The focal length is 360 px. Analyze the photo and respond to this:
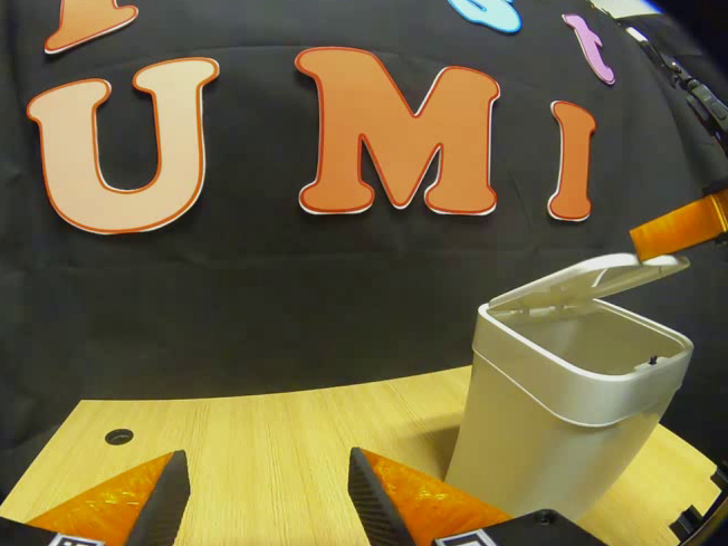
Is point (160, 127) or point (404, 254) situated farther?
point (404, 254)

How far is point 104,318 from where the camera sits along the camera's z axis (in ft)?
1.460

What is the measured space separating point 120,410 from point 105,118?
1.815 ft

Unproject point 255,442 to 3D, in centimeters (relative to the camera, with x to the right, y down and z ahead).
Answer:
(-14.7, 28.3, 45.1)

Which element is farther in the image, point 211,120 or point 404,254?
point 404,254

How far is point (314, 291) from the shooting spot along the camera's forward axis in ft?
1.815

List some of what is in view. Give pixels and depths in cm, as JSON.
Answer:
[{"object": "desk", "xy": [265, 452], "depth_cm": 43.2}, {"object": "white garbage bin", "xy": [559, 396], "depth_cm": 22.5}]

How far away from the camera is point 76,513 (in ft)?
0.183

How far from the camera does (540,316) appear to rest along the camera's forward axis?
399mm

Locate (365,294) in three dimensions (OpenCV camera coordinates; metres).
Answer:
(0.003, 0.039, 0.586)

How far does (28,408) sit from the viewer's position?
0.373 meters

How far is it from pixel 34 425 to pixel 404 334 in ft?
2.370

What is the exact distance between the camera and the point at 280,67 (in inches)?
16.98

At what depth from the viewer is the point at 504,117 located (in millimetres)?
564

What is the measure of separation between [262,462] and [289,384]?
0.193 metres

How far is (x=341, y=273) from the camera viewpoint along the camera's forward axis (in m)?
0.560

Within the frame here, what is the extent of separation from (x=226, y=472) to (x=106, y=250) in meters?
0.405

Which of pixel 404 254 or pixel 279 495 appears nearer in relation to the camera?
pixel 279 495
